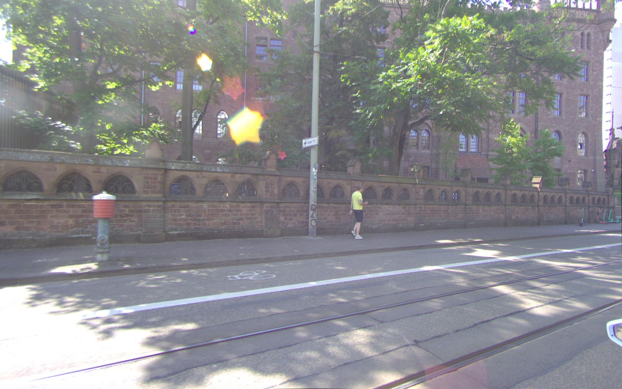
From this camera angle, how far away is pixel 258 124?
12963 mm

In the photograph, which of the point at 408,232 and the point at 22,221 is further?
the point at 408,232

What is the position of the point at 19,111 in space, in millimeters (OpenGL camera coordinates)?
(-8179, 2288, -8886)

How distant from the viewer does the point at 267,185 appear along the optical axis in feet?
34.4

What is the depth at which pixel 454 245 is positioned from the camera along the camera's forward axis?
1034cm

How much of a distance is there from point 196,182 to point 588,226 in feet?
68.3

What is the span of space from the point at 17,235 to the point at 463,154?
33.4m

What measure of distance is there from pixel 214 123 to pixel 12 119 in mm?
19205

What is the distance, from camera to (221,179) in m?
9.91

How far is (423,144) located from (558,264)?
26068mm

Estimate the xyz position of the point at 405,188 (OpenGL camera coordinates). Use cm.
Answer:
(404, 36, -1395)

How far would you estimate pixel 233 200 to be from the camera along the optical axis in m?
9.91

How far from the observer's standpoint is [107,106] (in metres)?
9.84

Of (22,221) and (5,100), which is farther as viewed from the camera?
(5,100)

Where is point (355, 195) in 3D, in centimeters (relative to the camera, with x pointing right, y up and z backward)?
(147, 5, -1105)

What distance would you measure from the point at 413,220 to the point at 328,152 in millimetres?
8404

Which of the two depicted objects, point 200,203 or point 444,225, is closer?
point 200,203

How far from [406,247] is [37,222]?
9714mm

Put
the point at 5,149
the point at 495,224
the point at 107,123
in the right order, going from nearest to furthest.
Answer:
the point at 5,149
the point at 107,123
the point at 495,224

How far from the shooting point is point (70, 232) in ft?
25.8

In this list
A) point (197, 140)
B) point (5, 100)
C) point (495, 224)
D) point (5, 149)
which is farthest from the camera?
point (197, 140)

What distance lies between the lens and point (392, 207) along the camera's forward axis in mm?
13371

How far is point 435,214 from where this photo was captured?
14.8 m
